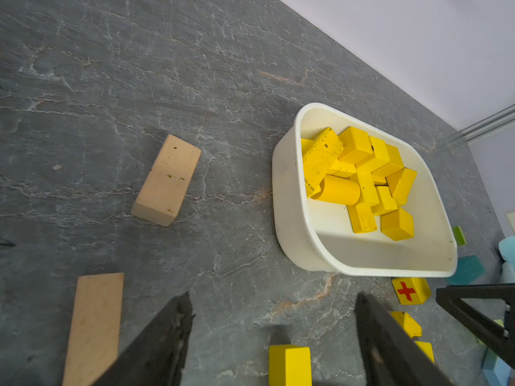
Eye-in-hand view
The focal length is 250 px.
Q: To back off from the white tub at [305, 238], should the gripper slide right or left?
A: left
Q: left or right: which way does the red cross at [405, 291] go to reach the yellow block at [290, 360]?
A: left
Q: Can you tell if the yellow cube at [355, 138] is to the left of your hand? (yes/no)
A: no
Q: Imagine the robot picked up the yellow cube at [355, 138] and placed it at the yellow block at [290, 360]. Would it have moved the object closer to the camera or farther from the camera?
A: closer
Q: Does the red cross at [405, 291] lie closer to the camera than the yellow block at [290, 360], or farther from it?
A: farther
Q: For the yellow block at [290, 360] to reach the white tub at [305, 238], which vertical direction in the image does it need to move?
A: up
